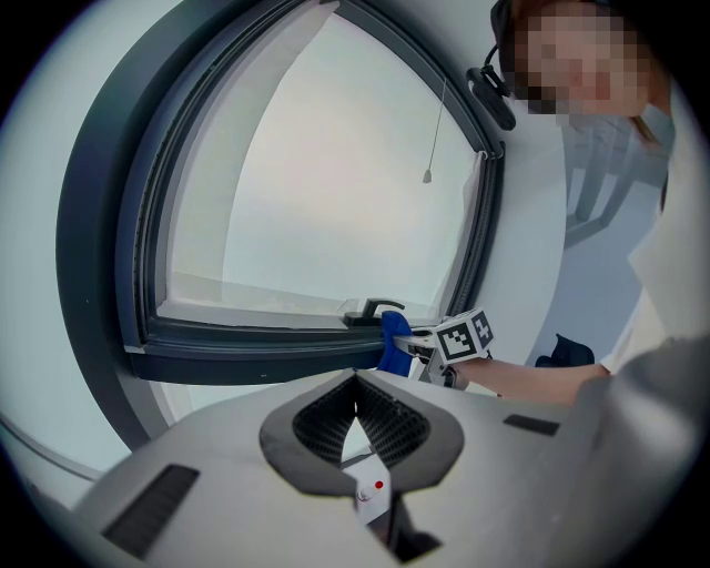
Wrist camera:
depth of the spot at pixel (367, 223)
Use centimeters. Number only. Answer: 33.9
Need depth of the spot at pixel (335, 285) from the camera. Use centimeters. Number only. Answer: 34.4
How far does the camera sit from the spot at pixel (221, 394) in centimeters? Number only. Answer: 25.6
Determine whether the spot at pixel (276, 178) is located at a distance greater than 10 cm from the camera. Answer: yep
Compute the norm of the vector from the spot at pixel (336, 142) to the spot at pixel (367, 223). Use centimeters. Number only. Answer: 17.0
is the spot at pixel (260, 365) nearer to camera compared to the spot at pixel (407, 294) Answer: yep
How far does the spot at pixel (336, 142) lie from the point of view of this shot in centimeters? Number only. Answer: 25.2
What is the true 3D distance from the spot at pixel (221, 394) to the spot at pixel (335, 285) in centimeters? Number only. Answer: 33.9
